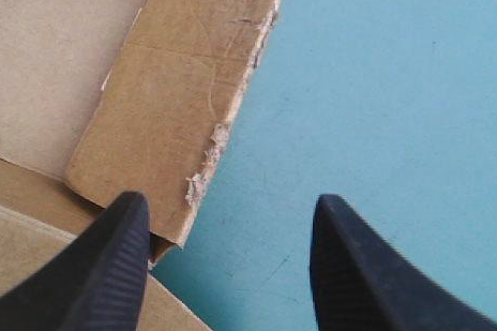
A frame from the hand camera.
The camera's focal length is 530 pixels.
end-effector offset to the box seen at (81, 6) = 9.5cm to the left / 0.3cm up / 23.8cm forward
